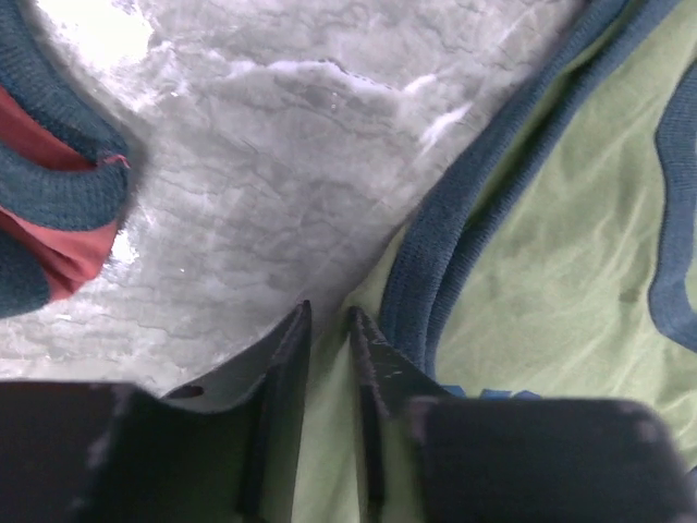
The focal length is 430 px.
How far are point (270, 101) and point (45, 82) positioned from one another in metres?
0.054

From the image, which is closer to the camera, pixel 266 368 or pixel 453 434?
pixel 453 434

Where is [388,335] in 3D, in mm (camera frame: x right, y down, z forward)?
(15, 26, 156)

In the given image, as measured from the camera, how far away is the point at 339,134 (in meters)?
0.131

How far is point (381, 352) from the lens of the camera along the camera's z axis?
3.94 inches

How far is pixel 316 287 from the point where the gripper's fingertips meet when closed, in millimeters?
11

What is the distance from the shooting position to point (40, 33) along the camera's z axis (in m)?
0.101

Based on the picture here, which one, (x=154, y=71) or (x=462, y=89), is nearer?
(x=154, y=71)

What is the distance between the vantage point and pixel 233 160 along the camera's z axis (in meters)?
0.126

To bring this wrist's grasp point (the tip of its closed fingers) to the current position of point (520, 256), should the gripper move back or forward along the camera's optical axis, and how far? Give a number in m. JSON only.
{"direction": "forward", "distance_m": 0.022}

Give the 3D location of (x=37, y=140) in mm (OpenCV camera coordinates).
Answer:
(-74, -30, 100)

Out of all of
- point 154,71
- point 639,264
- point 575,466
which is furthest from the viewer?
point 639,264

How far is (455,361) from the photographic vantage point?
0.184 meters

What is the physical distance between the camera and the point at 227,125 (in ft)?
0.399

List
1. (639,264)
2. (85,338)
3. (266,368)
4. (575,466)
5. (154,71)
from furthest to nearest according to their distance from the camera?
(639,264) → (85,338) → (154,71) → (266,368) → (575,466)

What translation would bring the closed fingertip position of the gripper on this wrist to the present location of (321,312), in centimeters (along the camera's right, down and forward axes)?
(-0.3, 0.0, 0.6)

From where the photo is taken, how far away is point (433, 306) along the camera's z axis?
0.524ft

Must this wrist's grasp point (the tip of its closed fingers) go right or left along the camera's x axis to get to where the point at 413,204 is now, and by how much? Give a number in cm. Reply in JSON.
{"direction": "right", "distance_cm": 2.9}

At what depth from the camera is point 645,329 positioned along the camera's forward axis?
0.693 feet

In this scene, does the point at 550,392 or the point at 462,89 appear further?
the point at 550,392

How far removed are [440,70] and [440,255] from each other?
0.060 meters

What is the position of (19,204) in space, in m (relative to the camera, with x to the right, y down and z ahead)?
(-0.074, -0.014, 0.095)

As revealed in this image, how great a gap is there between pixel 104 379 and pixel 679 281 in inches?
9.91

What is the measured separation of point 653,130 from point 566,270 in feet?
0.208

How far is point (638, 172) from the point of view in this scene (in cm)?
17.2

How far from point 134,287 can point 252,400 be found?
3.30 inches
